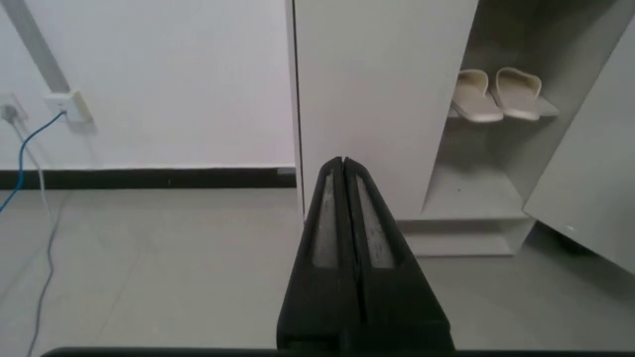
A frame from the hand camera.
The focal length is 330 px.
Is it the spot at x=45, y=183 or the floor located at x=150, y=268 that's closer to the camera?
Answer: The floor located at x=150, y=268
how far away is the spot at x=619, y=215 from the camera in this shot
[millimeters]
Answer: Approx. 611 mm
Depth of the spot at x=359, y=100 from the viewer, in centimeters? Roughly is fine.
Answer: Approx. 57 cm
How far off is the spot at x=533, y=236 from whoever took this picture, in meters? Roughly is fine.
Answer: Approx. 0.93 m
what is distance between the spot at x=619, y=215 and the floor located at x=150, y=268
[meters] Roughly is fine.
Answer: Approx. 1.06 m
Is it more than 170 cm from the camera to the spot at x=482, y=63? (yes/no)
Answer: No
